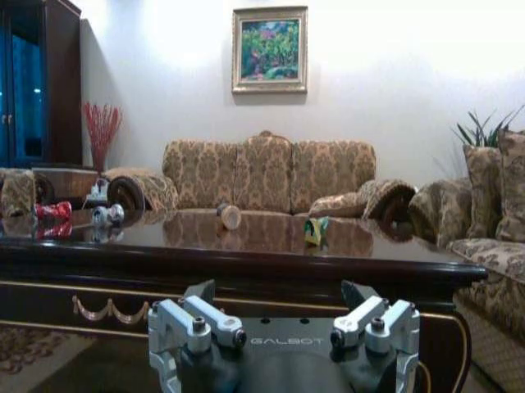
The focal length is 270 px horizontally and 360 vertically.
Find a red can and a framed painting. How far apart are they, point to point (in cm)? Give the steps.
Red can: pixel (61, 210), depth: about 106.0 cm
Framed painting: pixel (271, 48), depth: about 268.2 cm
Gap in the image plane: about 148.1 cm
Depth gap = 268.2 - 106.0 = 162.2 cm
Straight-line distance = sqrt(gap in the image plane^2 + depth gap^2) = sqrt(148.1^2 + 162.2^2) = 219.6 cm
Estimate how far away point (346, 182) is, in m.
2.274
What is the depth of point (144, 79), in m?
2.876
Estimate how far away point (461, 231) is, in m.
1.315
